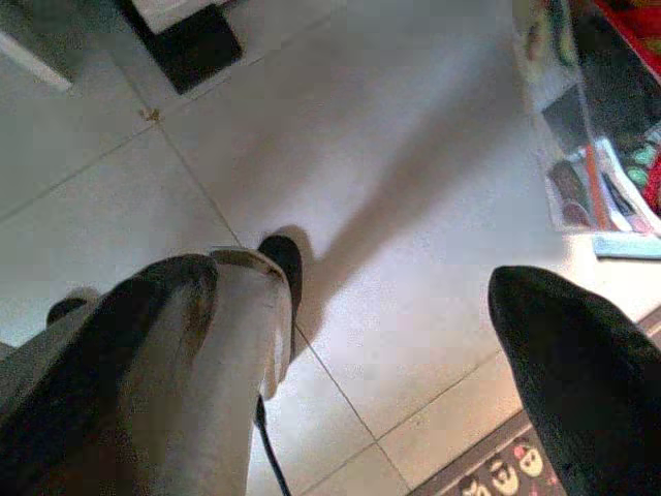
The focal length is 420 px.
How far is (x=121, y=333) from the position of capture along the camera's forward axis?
6.5 centimetres

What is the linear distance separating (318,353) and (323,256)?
146mm

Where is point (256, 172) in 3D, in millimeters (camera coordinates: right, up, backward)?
(-105, 103, -602)

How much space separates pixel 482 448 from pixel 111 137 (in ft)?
2.376

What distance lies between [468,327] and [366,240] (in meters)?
0.208

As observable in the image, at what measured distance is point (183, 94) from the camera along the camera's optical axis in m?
0.583

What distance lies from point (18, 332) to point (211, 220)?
0.980 feet

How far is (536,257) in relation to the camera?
2.123 ft

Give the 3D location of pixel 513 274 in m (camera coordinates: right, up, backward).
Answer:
(0.041, -0.007, -0.093)

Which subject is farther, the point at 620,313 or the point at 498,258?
the point at 498,258

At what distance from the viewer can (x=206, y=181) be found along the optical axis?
1.957 feet

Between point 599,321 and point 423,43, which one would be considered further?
point 423,43

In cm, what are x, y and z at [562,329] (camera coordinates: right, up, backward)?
(4.2, -1.6, -7.5)

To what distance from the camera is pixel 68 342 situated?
65 mm

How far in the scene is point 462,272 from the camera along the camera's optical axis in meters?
0.641

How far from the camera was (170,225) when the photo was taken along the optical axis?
59.0 cm

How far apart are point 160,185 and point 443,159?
41.0cm

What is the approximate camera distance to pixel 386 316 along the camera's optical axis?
639 mm

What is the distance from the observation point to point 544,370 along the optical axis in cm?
7.9

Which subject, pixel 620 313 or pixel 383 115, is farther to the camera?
pixel 383 115

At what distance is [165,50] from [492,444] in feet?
2.477
